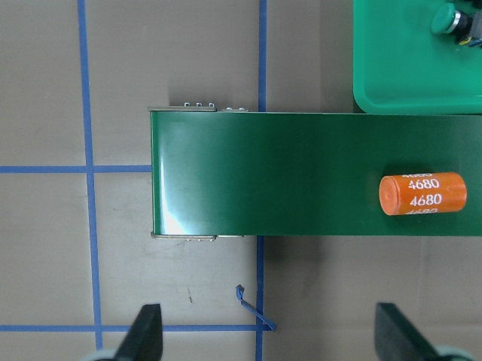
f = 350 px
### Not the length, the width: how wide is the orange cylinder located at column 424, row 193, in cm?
4 cm

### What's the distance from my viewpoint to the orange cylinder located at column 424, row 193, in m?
0.38 m

